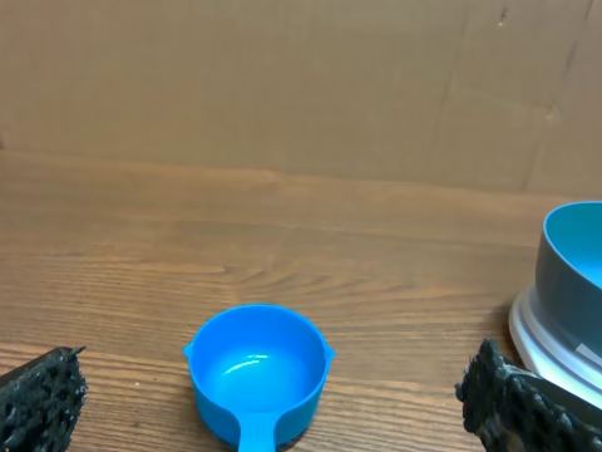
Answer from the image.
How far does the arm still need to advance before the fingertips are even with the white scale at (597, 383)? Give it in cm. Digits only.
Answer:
12.0
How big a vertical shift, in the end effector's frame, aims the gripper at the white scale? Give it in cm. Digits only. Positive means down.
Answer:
+13.4
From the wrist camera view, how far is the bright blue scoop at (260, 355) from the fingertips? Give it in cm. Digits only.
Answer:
21.2
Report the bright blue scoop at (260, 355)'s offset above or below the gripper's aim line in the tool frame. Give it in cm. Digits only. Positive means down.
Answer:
+14.3
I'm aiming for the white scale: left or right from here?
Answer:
right
